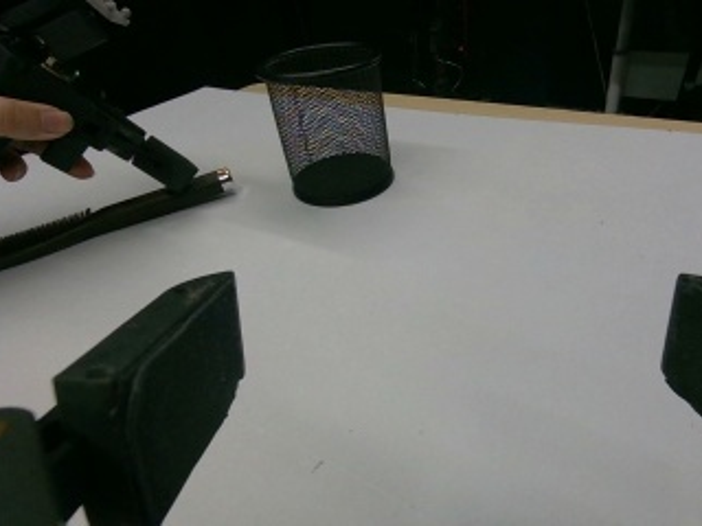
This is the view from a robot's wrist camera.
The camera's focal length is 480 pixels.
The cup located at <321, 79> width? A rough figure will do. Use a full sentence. From the image, the width of the cup located at <321, 79> is estimated at 8 centimeters.
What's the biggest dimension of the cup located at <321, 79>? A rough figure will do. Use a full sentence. Judging from the image, the cup located at <321, 79> is about 12 centimeters long.
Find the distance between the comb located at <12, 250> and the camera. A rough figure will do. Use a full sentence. Relative to the camera, the comb located at <12, 250> sits at a depth of 34 centimeters.
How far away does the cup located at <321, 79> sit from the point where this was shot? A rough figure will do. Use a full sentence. The photo places the cup located at <321, 79> at a depth of 30 centimeters.
